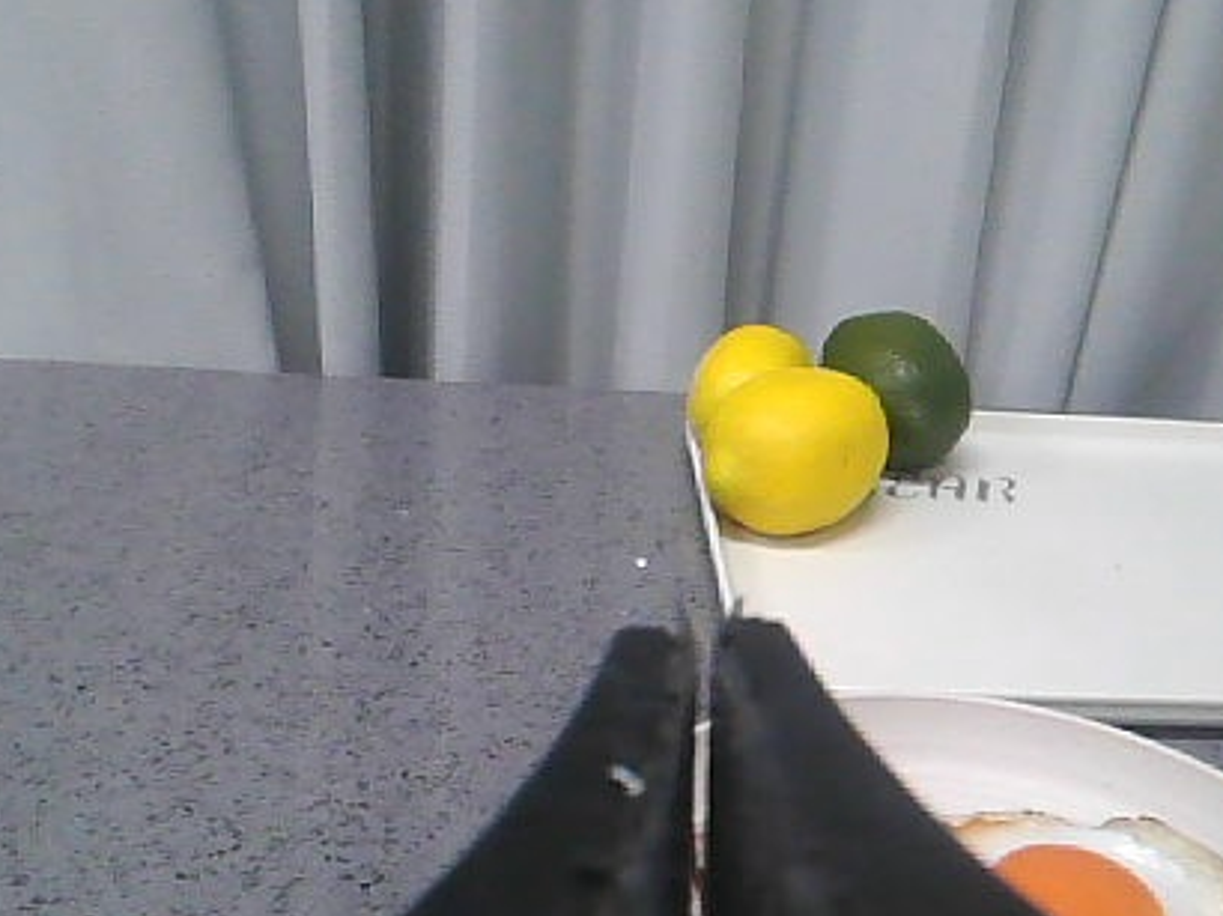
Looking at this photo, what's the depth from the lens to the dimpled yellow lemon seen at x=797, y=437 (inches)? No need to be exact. The dimpled yellow lemon seen at x=797, y=437 sits about 22 in away.
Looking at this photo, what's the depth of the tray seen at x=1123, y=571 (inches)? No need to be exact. The tray seen at x=1123, y=571 sits about 22 in away.
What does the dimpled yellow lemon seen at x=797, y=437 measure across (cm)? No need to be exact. Around 7 cm across.
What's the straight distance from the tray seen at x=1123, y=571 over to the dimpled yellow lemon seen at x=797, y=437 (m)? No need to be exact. Somewhere around 0.14 m.
